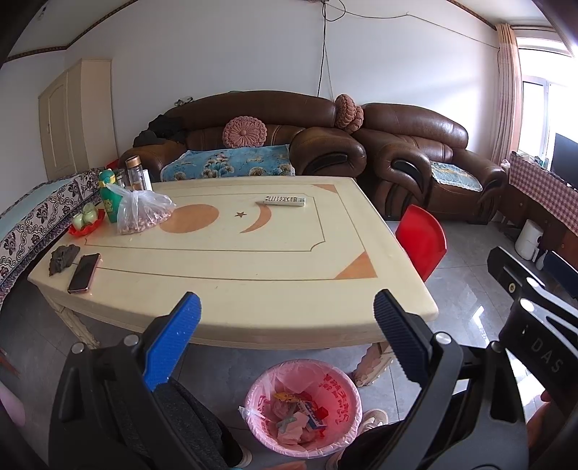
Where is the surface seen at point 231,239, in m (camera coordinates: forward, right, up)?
(0.591, -0.156, -0.016)

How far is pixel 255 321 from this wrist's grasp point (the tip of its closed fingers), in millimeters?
281

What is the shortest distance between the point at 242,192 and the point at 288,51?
1779 millimetres

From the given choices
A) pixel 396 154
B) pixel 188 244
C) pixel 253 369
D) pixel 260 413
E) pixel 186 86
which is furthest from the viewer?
pixel 186 86

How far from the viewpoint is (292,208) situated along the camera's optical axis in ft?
2.451

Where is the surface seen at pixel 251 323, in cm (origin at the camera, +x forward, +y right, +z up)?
(37.1, -6.7, -16.2)

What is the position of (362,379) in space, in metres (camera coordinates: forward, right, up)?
(0.595, 0.243, -0.489)

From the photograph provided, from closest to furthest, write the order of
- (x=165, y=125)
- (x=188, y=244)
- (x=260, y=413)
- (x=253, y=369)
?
1. (x=260, y=413)
2. (x=188, y=244)
3. (x=253, y=369)
4. (x=165, y=125)

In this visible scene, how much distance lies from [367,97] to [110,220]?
7.657 feet

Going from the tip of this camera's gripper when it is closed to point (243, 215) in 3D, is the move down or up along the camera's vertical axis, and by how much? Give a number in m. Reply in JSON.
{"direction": "up", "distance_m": 0.091}

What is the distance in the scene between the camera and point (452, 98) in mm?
1712

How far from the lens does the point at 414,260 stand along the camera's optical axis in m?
0.684

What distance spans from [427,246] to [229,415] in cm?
87.3

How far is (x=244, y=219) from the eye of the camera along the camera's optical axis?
68.1 cm

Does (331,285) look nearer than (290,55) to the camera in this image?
Yes

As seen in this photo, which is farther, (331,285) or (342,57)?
(342,57)

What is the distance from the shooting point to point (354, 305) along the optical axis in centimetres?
40.6

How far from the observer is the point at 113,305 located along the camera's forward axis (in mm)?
364

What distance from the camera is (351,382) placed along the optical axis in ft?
1.406

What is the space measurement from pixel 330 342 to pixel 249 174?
118.7cm

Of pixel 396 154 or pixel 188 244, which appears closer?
pixel 188 244

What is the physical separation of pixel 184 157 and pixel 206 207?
44.40 inches

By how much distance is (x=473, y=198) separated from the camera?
4.562 ft

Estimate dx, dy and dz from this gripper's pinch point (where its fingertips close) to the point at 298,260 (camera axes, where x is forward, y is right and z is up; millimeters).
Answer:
(391, 22, -29)

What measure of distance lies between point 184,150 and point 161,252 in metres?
1.551

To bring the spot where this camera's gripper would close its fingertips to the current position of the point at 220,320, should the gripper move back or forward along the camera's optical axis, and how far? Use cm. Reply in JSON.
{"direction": "forward", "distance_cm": 24.3}

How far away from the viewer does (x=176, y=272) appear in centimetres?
47.1
